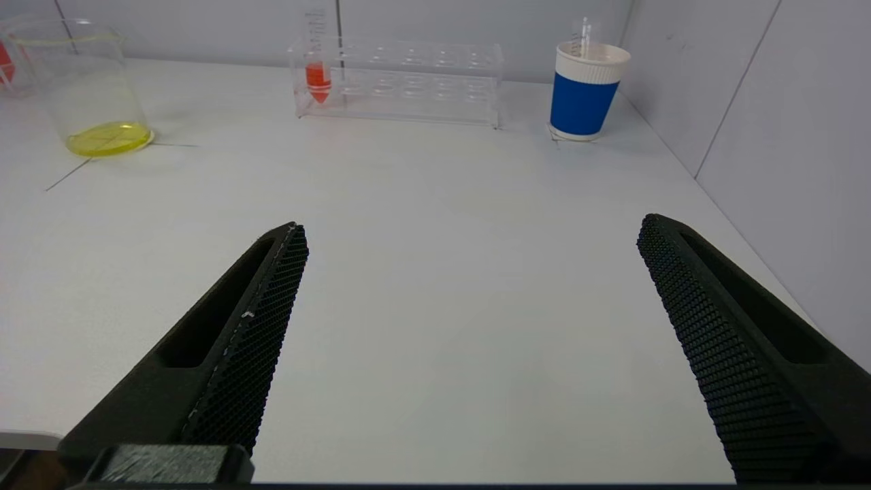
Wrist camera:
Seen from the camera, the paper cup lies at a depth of 45.0 cm.
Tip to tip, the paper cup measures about 10.8 cm.
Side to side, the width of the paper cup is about 6.3 cm.
